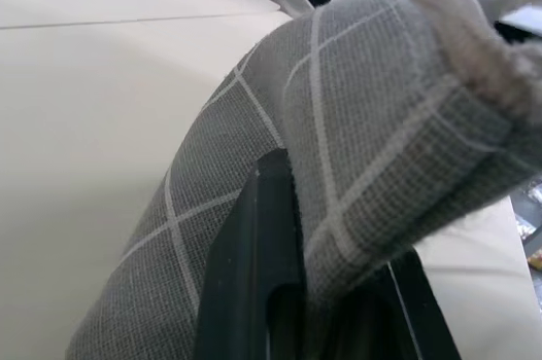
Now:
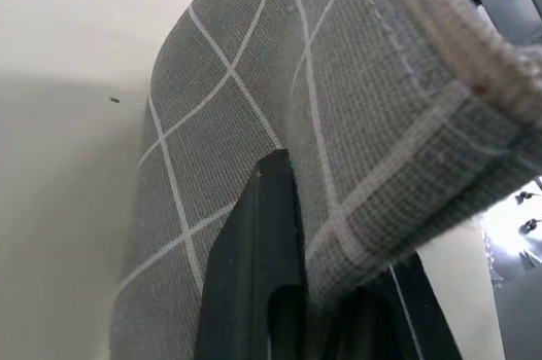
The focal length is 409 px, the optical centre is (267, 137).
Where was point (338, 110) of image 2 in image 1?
moved
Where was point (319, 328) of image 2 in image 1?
on the gripper
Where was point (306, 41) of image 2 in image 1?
moved
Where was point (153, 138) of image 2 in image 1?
hidden
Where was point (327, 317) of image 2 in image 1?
on the gripper
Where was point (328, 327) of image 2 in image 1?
on the gripper
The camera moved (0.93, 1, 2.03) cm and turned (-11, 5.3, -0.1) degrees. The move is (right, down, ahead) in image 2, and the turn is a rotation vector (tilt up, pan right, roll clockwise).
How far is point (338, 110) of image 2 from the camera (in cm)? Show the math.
Same point in image 1: it moved, so can't triangulate
Estimated depth: about 6.6 cm
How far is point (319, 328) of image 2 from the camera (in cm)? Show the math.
Same point in image 1: it moves with the camera, so can't triangulate
Estimated depth: about 6.2 cm
